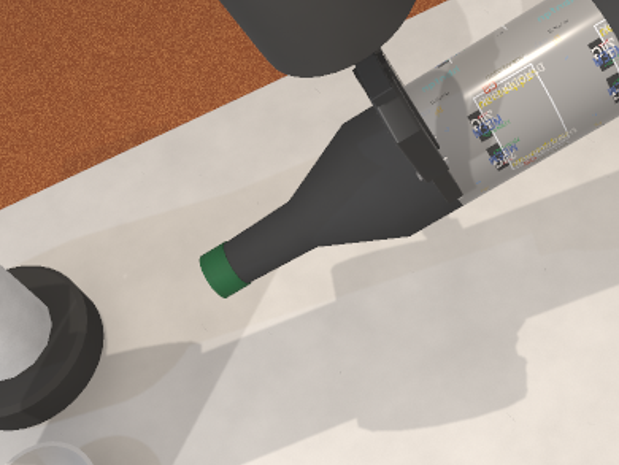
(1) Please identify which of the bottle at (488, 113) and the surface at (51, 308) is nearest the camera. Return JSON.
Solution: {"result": "bottle at (488, 113)"}
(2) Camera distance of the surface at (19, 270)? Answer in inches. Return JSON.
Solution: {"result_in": 24.3}
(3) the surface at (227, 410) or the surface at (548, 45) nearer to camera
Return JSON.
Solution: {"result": "surface at (548, 45)"}
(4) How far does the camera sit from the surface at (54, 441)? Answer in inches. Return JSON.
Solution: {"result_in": 22.0}
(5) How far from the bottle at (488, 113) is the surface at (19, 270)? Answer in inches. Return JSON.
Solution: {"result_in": 14.5}
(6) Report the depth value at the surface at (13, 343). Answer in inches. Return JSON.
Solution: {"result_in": 21.6}
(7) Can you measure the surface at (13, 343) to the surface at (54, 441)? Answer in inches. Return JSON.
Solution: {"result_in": 2.8}
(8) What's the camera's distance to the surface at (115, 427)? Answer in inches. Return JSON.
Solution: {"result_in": 22.6}
